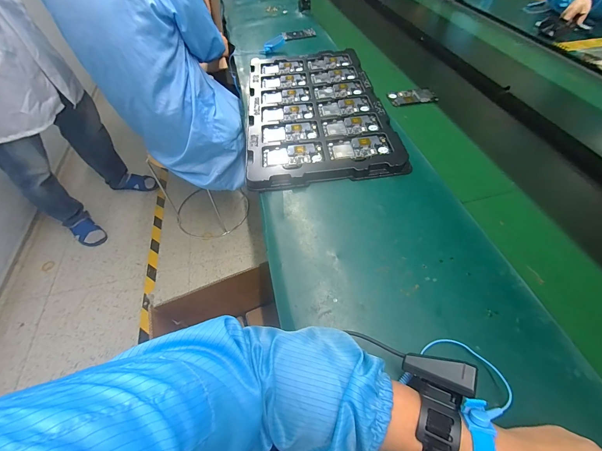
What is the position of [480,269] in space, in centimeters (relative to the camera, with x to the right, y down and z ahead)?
(27.4, 6.7, 42.3)

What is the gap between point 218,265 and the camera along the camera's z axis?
125.3 centimetres

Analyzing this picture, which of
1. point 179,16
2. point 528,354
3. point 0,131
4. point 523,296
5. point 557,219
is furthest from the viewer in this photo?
point 0,131

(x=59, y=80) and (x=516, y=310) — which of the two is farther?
(x=59, y=80)

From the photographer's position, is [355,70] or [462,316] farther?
[355,70]

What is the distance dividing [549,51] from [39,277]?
83.87 inches

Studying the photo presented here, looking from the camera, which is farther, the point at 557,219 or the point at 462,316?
the point at 557,219

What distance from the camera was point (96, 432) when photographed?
0.138m

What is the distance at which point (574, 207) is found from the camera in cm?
61.9

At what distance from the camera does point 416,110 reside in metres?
0.678

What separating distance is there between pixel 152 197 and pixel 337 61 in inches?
46.16

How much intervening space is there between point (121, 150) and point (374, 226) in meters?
1.492

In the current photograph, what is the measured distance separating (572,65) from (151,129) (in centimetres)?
135.2

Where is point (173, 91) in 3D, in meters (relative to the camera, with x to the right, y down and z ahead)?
(-0.392, -0.416, 0.860)

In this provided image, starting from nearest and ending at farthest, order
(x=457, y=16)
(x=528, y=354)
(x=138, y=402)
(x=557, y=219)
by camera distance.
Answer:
1. (x=138, y=402)
2. (x=528, y=354)
3. (x=557, y=219)
4. (x=457, y=16)

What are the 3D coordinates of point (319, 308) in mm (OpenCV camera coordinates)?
(27, 120, 408)

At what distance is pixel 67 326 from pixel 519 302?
142.1 centimetres

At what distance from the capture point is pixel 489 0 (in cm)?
153.0

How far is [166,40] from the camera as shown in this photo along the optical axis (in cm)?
79.5

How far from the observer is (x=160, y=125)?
3.006 ft

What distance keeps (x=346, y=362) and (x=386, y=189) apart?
0.339 m

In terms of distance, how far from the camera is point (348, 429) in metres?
0.268

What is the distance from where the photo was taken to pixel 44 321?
1109mm
